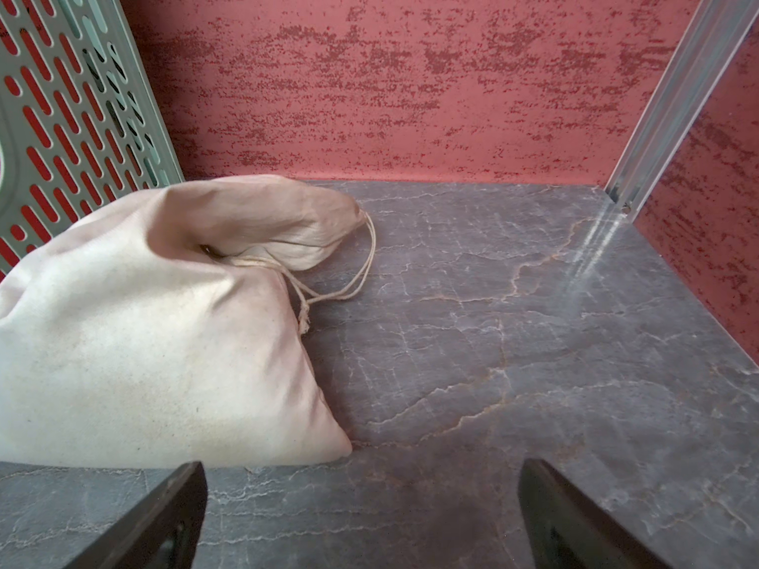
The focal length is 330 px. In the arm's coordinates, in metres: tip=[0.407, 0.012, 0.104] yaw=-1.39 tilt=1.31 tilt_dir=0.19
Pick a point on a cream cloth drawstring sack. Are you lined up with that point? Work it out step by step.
Cream cloth drawstring sack: pixel (150, 366)
Where the gripper would land if lowered vertically: (364, 565)
Offset right in the picture ≈ -0.079 m
Offset up in the picture ≈ 0.039 m
Picture right, in the arm's axes = (cos(yaw), sin(yaw)) = (cos(-1.39), sin(-1.39)) = (0.180, -0.984)
Picture up, in the arm's axes = (-sin(yaw), cos(yaw)) = (0.984, 0.180)
Move = offset right × picture right + offset up × picture up = -0.079 × (0.180, -0.984) + 0.039 × (0.984, 0.180) = (0.024, 0.085) m
Target = tip + move = (0.407, 0.012) + (0.024, 0.085) = (0.431, 0.097) m
Distance to move = √(0.024² + 0.085²) = 0.088 m
Lined up (within 0.02 m)? 0.088 ≥ 0.02, so no
